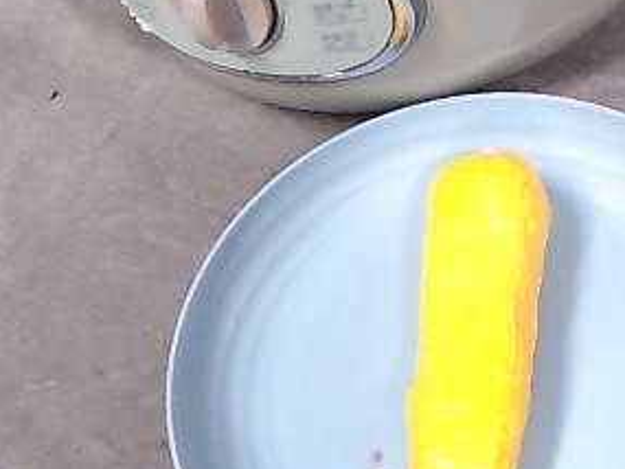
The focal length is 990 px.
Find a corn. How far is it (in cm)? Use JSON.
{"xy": [487, 211], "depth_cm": 31.6}
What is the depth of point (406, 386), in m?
0.332
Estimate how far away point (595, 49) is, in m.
0.385
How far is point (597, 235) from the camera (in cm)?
34.0
